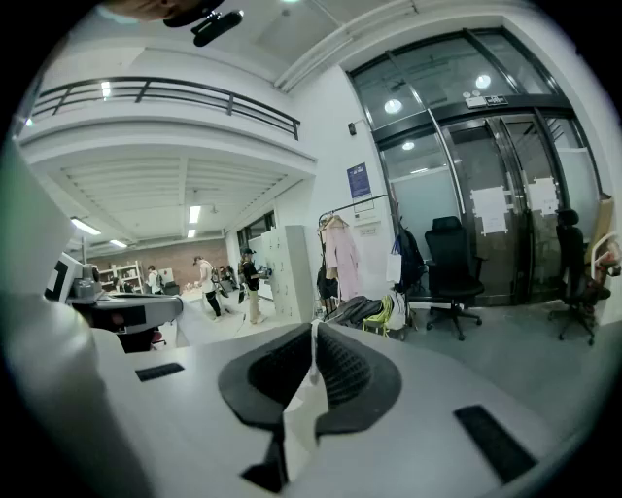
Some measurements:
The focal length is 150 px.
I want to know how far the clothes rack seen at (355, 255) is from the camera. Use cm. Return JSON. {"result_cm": 195}
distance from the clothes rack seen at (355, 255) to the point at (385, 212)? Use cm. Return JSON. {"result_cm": 69}
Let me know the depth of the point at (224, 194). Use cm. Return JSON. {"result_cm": 290}
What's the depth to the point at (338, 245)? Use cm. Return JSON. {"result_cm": 173}
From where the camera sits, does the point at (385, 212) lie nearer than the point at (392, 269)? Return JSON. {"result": false}
